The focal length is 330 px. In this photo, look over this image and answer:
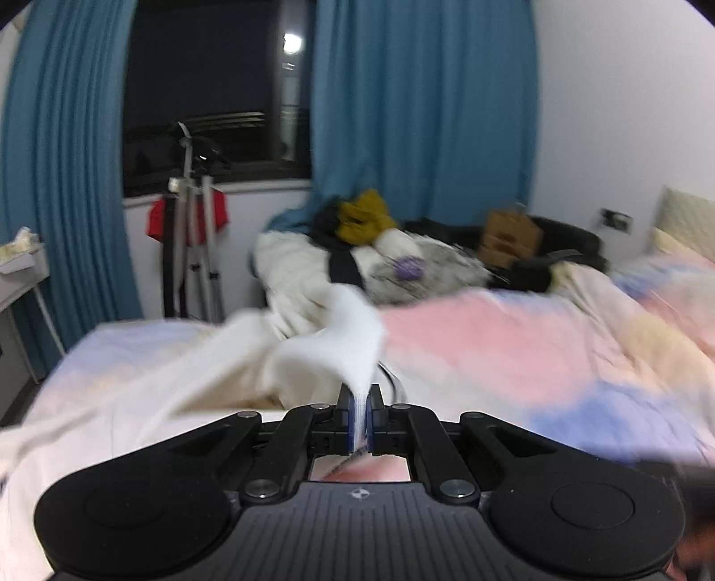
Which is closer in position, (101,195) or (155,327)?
(155,327)

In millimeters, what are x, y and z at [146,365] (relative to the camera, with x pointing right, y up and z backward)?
(-341, -80, -441)

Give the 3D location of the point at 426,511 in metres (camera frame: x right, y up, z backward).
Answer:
(0.012, -0.037, -0.055)

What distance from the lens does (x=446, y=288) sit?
1.270 m

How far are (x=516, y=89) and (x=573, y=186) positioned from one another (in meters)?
0.706

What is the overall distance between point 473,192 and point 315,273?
1173mm

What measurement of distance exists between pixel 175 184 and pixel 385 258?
0.773 metres

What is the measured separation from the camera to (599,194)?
55.31 inches

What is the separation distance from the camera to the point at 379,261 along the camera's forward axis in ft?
4.002

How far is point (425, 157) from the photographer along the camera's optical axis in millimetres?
1645

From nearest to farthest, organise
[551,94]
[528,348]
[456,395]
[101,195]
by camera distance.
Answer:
[456,395], [528,348], [101,195], [551,94]

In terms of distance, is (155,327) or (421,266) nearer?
(155,327)

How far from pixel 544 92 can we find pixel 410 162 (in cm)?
111.1

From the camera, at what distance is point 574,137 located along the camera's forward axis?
146.3 centimetres

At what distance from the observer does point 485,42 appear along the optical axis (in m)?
1.393

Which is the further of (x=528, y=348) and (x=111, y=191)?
(x=111, y=191)

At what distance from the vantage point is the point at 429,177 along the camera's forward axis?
169.7 cm

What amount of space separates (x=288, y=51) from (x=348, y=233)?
119.7 cm

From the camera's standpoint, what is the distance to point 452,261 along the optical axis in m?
1.299

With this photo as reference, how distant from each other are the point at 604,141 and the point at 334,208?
1523mm

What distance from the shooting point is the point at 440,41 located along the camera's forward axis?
1348mm

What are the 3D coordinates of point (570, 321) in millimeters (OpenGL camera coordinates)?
(486, -16, -677)

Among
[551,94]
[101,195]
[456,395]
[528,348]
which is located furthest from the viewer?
[551,94]
